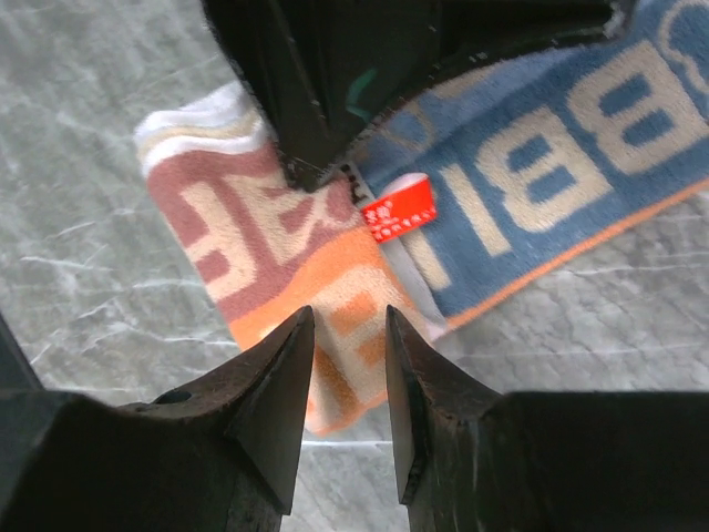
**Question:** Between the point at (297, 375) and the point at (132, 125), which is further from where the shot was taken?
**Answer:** Between the point at (132, 125) and the point at (297, 375), the more distant from the lens is the point at (132, 125).

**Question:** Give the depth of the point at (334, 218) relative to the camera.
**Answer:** The point at (334, 218) has a depth from the camera of 16 cm.

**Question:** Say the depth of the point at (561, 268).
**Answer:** The camera depth at the point at (561, 268) is 18 cm.

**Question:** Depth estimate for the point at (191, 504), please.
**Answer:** The point at (191, 504) lies at roughly 6 cm from the camera.

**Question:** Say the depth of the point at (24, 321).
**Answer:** The point at (24, 321) is at a depth of 23 cm.

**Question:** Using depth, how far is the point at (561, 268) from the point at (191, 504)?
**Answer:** The estimated distance from the point at (191, 504) to the point at (561, 268) is 16 cm.

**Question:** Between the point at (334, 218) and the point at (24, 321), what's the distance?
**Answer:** The distance of the point at (334, 218) from the point at (24, 321) is about 19 cm.

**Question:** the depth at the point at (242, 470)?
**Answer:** From the viewpoint of this photo, the point at (242, 470) is 7 cm away.

